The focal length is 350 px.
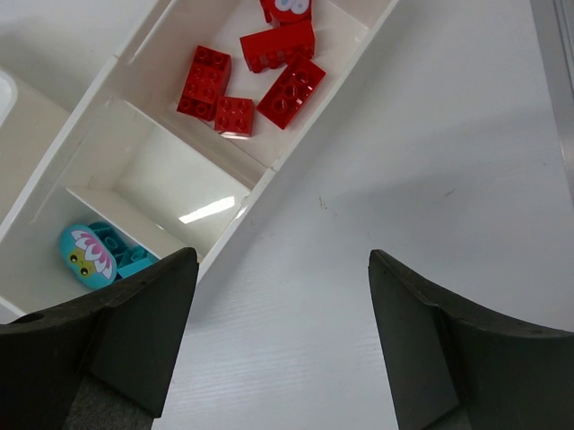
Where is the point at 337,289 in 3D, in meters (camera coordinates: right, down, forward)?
(0.041, 0.075, 0.341)

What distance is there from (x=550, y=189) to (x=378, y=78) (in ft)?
0.642

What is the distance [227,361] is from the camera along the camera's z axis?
347mm

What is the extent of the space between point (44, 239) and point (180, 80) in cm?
18.3

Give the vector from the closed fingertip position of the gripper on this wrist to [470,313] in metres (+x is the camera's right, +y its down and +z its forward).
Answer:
(0.046, 0.004, -0.069)

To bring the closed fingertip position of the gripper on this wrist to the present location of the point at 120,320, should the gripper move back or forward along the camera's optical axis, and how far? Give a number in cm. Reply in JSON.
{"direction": "back", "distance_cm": 6.3}

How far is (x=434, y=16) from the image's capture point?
0.329 metres

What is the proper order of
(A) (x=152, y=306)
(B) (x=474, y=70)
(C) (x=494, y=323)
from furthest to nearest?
1. (B) (x=474, y=70)
2. (A) (x=152, y=306)
3. (C) (x=494, y=323)

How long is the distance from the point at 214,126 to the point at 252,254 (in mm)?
125

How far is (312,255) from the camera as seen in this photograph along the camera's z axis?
341 mm

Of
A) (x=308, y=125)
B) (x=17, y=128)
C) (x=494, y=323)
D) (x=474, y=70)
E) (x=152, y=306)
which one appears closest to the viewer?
(x=494, y=323)

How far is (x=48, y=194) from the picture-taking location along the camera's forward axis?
0.882 ft

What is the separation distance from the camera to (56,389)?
6.5 cm

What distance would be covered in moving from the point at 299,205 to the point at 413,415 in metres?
0.254

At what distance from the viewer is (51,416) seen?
0.219ft

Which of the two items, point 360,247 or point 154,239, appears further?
point 360,247

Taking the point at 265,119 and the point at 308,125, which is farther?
the point at 265,119

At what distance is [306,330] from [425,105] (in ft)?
0.803

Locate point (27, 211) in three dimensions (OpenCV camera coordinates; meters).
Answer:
(-0.200, 0.000, 0.260)

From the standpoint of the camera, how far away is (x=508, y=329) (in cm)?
6.6

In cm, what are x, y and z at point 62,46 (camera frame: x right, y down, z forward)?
(-22.7, -16.2, 33.9)

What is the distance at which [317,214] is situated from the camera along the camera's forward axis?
0.339m

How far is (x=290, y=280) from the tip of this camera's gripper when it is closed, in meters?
0.199

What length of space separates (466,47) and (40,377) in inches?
15.21

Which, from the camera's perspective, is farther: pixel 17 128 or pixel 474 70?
pixel 474 70

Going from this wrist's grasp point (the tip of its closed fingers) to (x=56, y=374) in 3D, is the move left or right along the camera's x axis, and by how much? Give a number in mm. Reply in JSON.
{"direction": "left", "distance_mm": 38}

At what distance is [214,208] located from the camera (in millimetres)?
338
